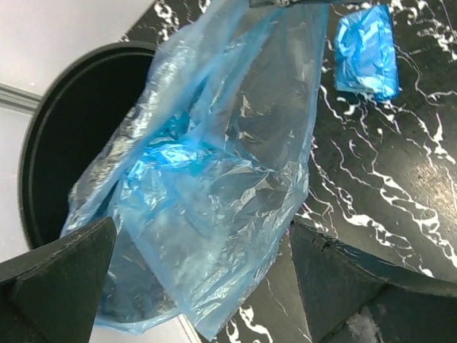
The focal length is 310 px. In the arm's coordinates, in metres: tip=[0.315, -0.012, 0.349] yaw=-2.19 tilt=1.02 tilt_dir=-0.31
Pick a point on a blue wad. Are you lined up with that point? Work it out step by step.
Blue wad: at (199, 175)
Spot straight below the gripper: (304, 217)
Error right in the image ≈ -0.028 m
Error up in the image ≈ 0.032 m
Image right, in the arm's axes = (cos(yaw), sin(yaw)) = (cos(-2.19), sin(-2.19)) = (-0.580, -0.814)
Image up, in the arm's axes = (-sin(yaw), cos(yaw)) = (0.814, -0.580)
Move = error right × image right + error up × image up = -0.028 × (-0.580, -0.814) + 0.032 × (0.814, -0.580) = (0.042, 0.004) m
Target = tip + move = (0.315, -0.012) + (0.042, 0.004) = (0.357, -0.008) m
Length of the move = √(0.042² + 0.004²) = 0.042 m
Lined up (within 0.02 m)? 0.042 ≥ 0.02, so no
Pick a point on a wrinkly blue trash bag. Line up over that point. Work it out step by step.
Wrinkly blue trash bag: at (365, 57)
Spot straight below the gripper: (304, 217)
Error right in the image ≈ 0.085 m
Error up in the image ≈ 0.204 m
Image right, in the arm's axes = (cos(yaw), sin(yaw)) = (cos(-2.19), sin(-2.19)) = (-0.580, -0.814)
Image up, in the arm's axes = (-sin(yaw), cos(yaw)) = (0.814, -0.580)
Move = error right × image right + error up × image up = 0.085 × (-0.580, -0.814) + 0.204 × (0.814, -0.580) = (0.117, -0.188) m
Target = tip + move = (0.315, -0.012) + (0.117, -0.188) = (0.432, -0.200) m
Length of the move = √(0.117² + (-0.188)²) = 0.221 m
Already lined up (within 0.02 m)? 0.221 ≥ 0.02, so no
